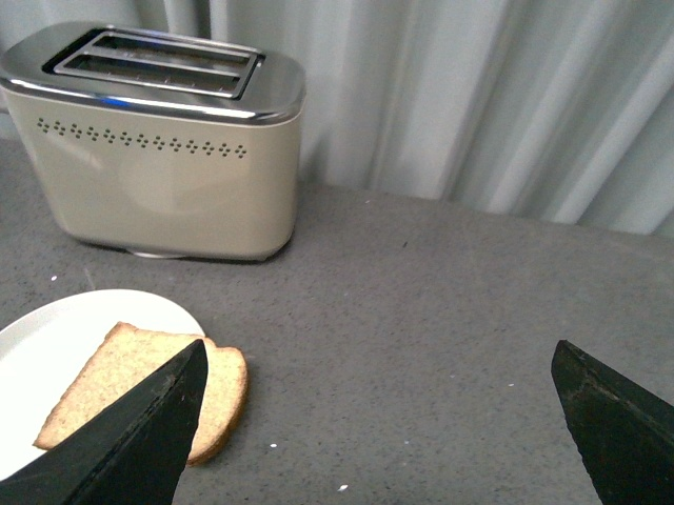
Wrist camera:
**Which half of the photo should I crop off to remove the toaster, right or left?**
left

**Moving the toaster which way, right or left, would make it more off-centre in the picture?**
left

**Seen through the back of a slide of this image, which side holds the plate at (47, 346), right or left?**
right

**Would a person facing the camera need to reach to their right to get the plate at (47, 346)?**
yes

